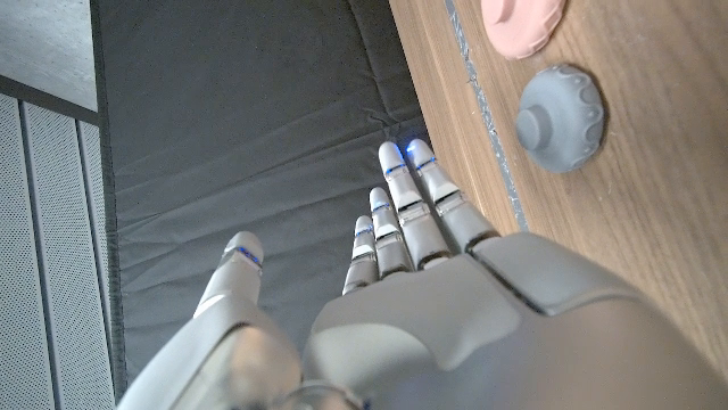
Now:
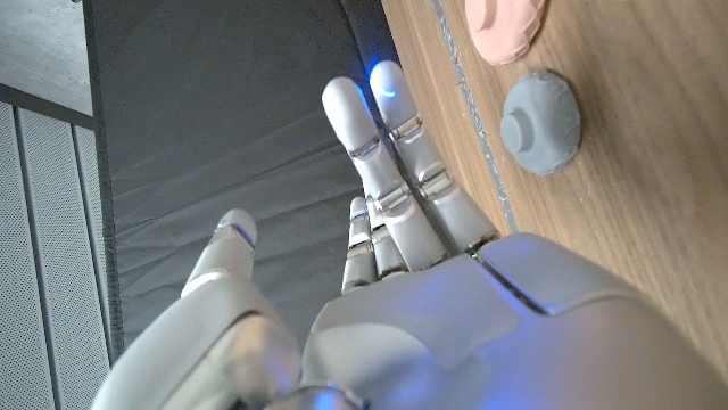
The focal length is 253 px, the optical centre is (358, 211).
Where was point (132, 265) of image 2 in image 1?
[134, 261]
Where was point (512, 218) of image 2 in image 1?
[523, 218]
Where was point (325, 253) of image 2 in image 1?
[328, 252]
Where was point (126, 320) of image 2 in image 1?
[127, 316]
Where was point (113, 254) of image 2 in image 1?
[115, 249]
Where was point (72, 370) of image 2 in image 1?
[72, 365]
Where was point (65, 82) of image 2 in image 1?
[70, 77]
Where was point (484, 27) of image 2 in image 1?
[500, 20]
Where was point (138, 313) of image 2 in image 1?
[139, 309]
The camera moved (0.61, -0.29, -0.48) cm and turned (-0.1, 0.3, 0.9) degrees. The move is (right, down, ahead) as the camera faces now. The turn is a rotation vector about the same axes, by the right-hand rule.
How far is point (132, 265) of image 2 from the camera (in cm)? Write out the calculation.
In image 1: (134, 261)
Lens distortion: small
Corrected for the turn = (134, 261) rotated by (0.1, -0.3, -0.9) degrees = (133, 264)
Shift in x = 133 - 132 = 1 px, too small to triangulate
Estimated depth ≈ 64.7 cm
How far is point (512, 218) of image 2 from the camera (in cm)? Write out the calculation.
In image 1: (523, 218)
Lens distortion: small
Corrected for the turn = (523, 218) rotated by (0.1, -0.3, -0.9) degrees = (521, 215)
Shift in x = 521 - 512 = 9 px, too small to triangulate
Estimated depth ≈ 25.2 cm
